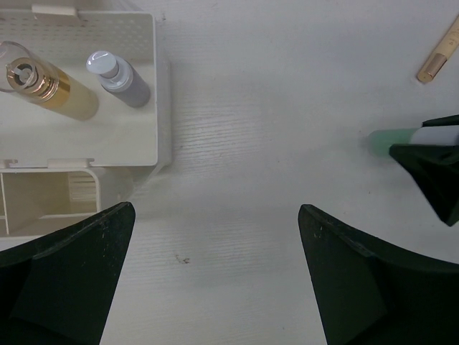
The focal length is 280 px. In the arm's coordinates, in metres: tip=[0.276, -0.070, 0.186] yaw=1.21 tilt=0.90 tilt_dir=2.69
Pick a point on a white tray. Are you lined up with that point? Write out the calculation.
White tray: pixel (156, 108)
Where the gripper would land if it went straight down: (206, 193)
Gap right in the picture ≈ -0.041 m
Gap up in the picture ≈ 0.070 m
Picture right, in the arm's axes = (cos(yaw), sin(yaw)) = (cos(1.21), sin(1.21)) = (0.353, 0.936)
Picture up, in the arm's axes = (-sin(yaw), cos(yaw)) = (-0.936, 0.353)
Move = gap right × picture right + gap up × picture up = -0.041 × (0.353, 0.936) + 0.070 × (-0.936, 0.353) = (-0.080, -0.014) m
Target = tip + move = (0.276, -0.070) + (-0.080, -0.014) = (0.196, -0.084) m
Distance to move = √((-0.080)² + (-0.014)²) = 0.081 m
Lined up (within 0.02 m)? 0.081 ≥ 0.02, so no
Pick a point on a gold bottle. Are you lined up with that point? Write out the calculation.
Gold bottle: pixel (54, 90)
Where the gripper would land if it went straight down: (206, 193)
Gap right in the picture ≈ -0.122 m
Gap up in the picture ≈ 0.085 m
Picture right, in the arm's axes = (cos(yaw), sin(yaw)) = (cos(1.21), sin(1.21)) = (0.353, 0.936)
Picture up, in the arm's axes = (-sin(yaw), cos(yaw)) = (-0.936, 0.353)
Move = gap right × picture right + gap up × picture up = -0.122 × (0.353, 0.936) + 0.085 × (-0.936, 0.353) = (-0.123, -0.084) m
Target = tip + move = (0.276, -0.070) + (-0.123, -0.084) = (0.153, -0.154) m
Distance to move = √((-0.123)² + (-0.084)²) = 0.149 m
Lined up (within 0.02 m)? 0.149 ≥ 0.02, so no
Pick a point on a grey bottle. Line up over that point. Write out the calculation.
Grey bottle: pixel (121, 77)
Where the gripper would land if it went straight down: (206, 193)
Gap right in the picture ≈ -0.071 m
Gap up in the picture ≈ 0.097 m
Picture right, in the arm's axes = (cos(yaw), sin(yaw)) = (cos(1.21), sin(1.21)) = (0.353, 0.936)
Picture up, in the arm's axes = (-sin(yaw), cos(yaw)) = (-0.936, 0.353)
Move = gap right × picture right + gap up × picture up = -0.071 × (0.353, 0.936) + 0.097 × (-0.936, 0.353) = (-0.116, -0.032) m
Target = tip + move = (0.276, -0.070) + (-0.116, -0.032) = (0.160, -0.102) m
Distance to move = √((-0.116)² + (-0.032)²) = 0.120 m
Already lined up (within 0.02 m)? 0.120 ≥ 0.02, so no
